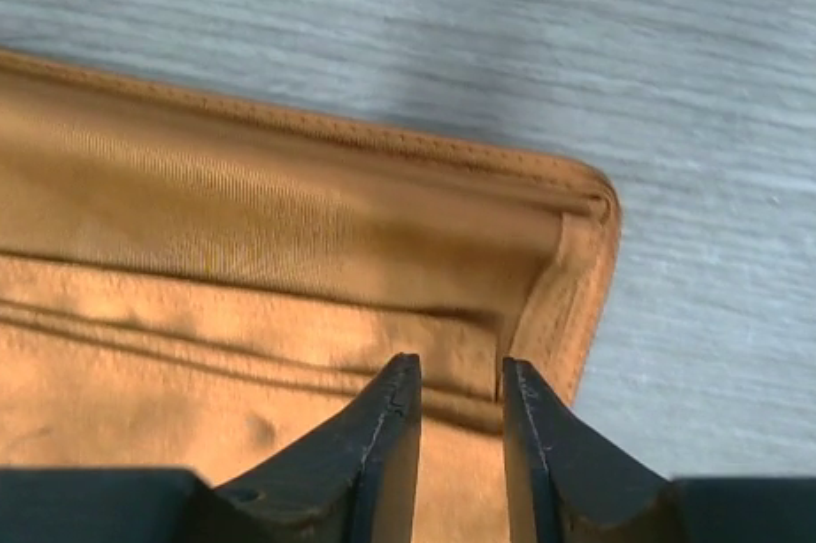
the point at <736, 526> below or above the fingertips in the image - below
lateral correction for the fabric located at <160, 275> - left 0.074 m
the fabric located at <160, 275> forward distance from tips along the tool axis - 0.030 m
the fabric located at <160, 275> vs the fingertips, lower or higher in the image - higher
